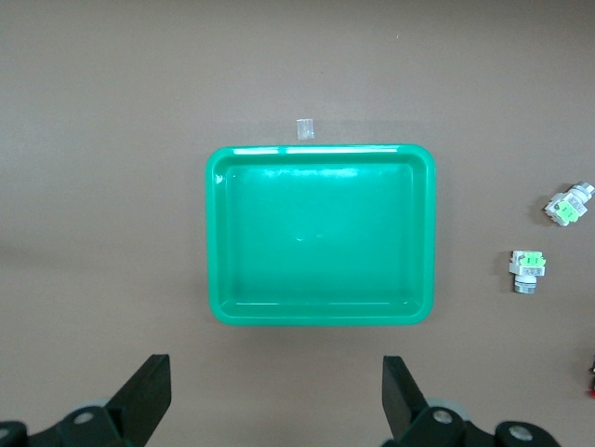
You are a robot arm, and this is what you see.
### How much distance separates the camera from the point at 146,212 (cm)?
56.5 centimetres

### How far is it from the point at 311,122 over to the point at 434,130 (cm)?
18.5 centimetres

### From where this photo was taken, how far away is the point at 21,322 (cm)?
58.9 centimetres

### Say how far the point at 184,254 is from the point at 143,229. In cm, please.
7.5 centimetres

### In this picture, how far from the camera is the point at 434,130 (cm)?
53.9 centimetres

### How far from the camera would you say the point at 143,229 is (cm)?
56.8 centimetres

